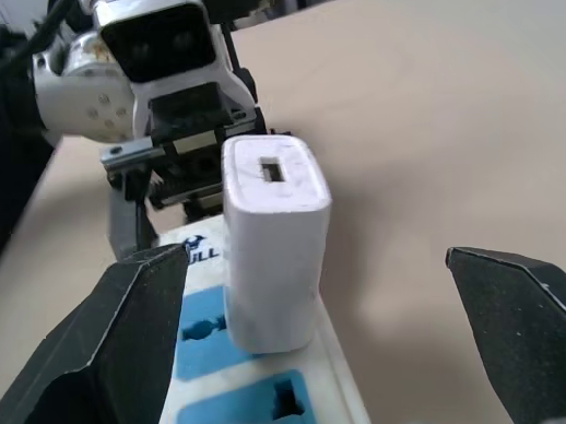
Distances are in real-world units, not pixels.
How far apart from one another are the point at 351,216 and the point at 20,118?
0.206 meters

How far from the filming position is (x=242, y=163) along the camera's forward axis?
0.381 feet

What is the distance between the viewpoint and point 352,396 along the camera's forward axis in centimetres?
10.7

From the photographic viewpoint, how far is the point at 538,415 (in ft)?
0.238

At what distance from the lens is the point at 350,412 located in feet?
0.340

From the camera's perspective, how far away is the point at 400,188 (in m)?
0.235

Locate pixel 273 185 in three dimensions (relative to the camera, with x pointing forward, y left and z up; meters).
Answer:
(0.107, 0.002, 0.007)

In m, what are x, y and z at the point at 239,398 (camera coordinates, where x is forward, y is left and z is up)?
(0.111, 0.011, -0.048)

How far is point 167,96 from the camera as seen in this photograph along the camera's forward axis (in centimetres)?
19.4

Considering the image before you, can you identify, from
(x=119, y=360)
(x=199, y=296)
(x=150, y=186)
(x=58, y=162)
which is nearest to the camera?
(x=119, y=360)

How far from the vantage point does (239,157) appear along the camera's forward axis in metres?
0.119

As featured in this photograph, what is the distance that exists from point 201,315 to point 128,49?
105 millimetres

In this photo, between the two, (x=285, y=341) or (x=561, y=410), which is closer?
(x=561, y=410)

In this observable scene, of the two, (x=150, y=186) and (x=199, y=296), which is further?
(x=150, y=186)

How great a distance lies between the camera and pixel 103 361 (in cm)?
6.1

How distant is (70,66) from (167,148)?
113 millimetres

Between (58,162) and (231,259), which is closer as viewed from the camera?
(231,259)

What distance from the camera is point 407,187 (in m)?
0.235

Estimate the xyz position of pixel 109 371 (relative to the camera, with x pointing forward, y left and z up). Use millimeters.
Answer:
(62, 25, -23)

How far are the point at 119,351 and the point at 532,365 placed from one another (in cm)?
6.8

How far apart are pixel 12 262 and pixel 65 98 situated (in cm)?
10.8

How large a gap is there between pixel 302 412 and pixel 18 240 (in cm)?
26.2

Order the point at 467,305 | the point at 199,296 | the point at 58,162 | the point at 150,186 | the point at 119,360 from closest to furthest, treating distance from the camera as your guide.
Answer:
1. the point at 119,360
2. the point at 467,305
3. the point at 199,296
4. the point at 150,186
5. the point at 58,162
